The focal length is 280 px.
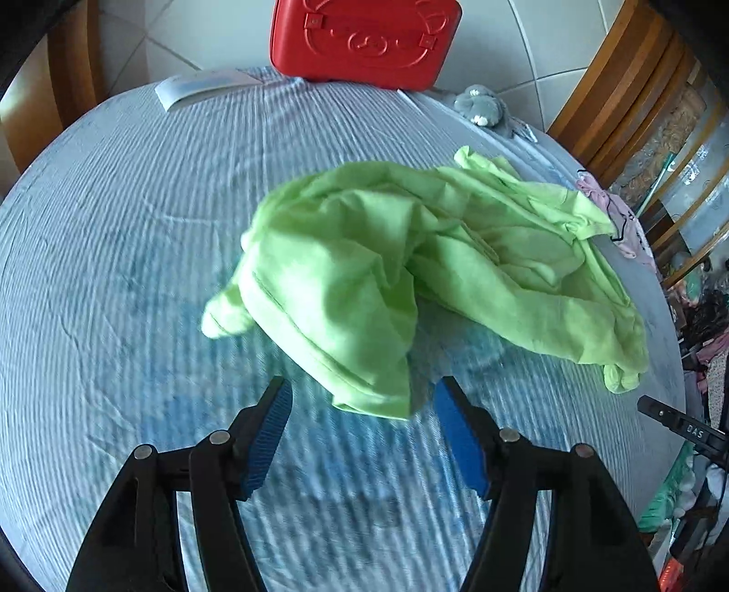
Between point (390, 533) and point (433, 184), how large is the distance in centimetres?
25.7

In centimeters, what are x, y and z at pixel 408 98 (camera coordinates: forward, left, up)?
(38.5, -8.3, 36.8)

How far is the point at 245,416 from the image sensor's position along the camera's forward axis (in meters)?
0.083

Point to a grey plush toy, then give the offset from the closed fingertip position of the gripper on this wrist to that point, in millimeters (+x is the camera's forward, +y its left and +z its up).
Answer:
(483,104), offset (235, -217, 398)

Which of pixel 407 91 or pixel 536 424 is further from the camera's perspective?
pixel 407 91

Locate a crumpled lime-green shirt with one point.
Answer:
(410, 269)

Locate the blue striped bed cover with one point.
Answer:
(114,274)

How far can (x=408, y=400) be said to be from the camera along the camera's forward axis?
0.486ft

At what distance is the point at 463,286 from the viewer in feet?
0.599

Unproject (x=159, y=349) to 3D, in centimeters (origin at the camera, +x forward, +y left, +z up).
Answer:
(14.2, 12.7, -2.5)

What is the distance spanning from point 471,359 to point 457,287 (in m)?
0.051

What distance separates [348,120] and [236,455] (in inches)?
14.60

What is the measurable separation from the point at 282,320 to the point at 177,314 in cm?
8.6

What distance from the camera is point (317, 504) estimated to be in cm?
12.5

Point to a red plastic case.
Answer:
(365,41)

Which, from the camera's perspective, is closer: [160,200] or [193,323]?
[193,323]

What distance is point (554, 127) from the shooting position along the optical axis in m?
0.673

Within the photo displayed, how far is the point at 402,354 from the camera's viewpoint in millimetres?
148

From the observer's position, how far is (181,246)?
177 mm

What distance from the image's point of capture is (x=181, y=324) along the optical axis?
0.153 meters

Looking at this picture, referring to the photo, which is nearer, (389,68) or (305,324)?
(305,324)
